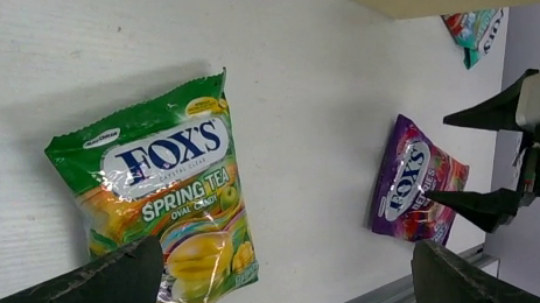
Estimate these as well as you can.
left or right of the gripper, the candy bag at [151, 169]? Tell me briefly. Answer: For the candy bag at [151, 169], it's left.
Does the TCP fall short of the candy bag at [151, 169] after 0.05 m along its heading? Answer: Yes.
